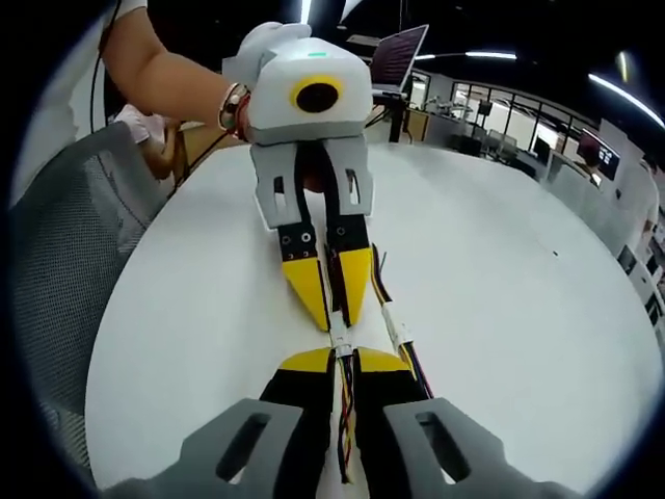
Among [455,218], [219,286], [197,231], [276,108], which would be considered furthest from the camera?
[455,218]

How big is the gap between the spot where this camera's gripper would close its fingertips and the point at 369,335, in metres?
0.01

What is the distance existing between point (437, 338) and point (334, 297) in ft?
0.26

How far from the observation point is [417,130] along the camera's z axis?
3.56 metres

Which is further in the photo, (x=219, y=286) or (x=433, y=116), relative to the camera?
(x=433, y=116)

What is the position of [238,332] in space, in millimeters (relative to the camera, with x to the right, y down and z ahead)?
(-67, 54, 128)

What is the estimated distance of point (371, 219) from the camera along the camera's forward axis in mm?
240

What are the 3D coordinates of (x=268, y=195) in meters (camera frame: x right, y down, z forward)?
(-0.045, -0.035, 0.131)

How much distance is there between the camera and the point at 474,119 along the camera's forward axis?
350.5 cm

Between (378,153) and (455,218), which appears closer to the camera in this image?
(455,218)

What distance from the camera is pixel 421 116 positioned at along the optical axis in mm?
3399

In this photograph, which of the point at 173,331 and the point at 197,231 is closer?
the point at 173,331

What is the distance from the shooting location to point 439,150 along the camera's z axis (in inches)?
23.46

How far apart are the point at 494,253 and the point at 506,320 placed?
0.321 ft

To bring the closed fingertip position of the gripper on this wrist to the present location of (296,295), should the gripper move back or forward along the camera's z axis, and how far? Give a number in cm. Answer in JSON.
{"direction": "forward", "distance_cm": 2.9}

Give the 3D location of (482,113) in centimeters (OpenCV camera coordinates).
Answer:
(273.2, -263.2, 291.1)

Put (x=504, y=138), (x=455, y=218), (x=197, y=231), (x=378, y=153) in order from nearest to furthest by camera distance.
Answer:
(x=197, y=231), (x=455, y=218), (x=378, y=153), (x=504, y=138)

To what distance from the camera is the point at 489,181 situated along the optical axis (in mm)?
433

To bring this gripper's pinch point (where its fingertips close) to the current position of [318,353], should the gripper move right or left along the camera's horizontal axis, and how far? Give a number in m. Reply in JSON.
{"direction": "left", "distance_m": 0.022}

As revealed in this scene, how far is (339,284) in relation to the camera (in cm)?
13.9

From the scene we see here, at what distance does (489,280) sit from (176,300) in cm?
28.3

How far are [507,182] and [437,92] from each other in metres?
5.37

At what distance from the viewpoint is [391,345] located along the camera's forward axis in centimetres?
13.0

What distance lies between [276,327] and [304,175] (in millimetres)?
111

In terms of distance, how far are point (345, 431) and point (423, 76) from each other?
6162mm

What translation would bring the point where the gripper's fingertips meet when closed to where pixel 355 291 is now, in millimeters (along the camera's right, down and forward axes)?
(-1, -31, 5)

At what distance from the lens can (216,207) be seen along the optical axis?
244mm
